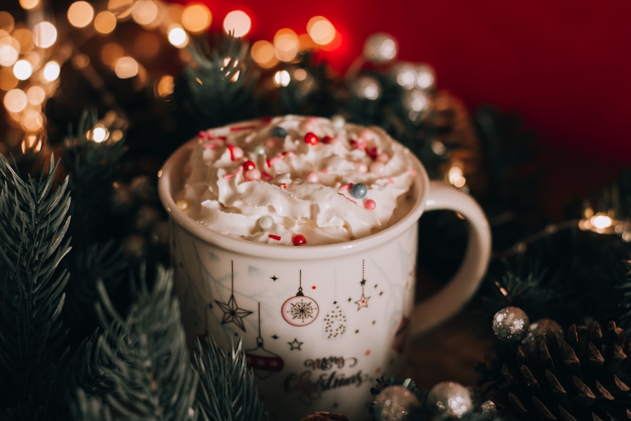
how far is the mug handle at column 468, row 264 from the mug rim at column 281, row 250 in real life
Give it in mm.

92

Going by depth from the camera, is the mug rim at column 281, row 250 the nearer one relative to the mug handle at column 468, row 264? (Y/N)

Y

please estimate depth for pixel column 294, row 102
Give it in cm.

36.8

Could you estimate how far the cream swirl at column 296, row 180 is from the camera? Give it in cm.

29.5

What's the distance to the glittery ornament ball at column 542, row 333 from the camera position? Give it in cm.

29.6

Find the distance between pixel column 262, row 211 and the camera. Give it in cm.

28.3

